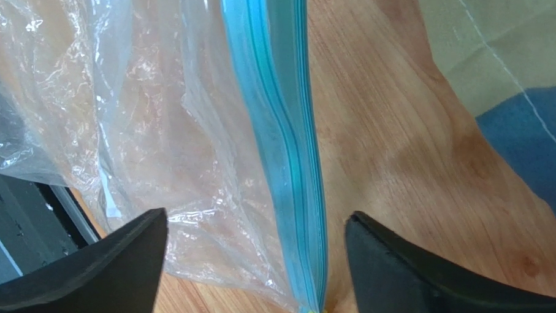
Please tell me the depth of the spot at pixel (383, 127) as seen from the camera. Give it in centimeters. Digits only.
16.8
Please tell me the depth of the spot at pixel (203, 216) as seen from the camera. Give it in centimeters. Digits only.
22.6
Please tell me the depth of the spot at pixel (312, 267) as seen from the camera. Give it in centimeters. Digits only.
16.4
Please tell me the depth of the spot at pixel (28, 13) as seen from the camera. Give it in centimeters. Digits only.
24.4
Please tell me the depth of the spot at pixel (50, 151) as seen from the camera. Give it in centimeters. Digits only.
28.2
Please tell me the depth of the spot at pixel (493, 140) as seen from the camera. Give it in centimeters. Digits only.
12.0
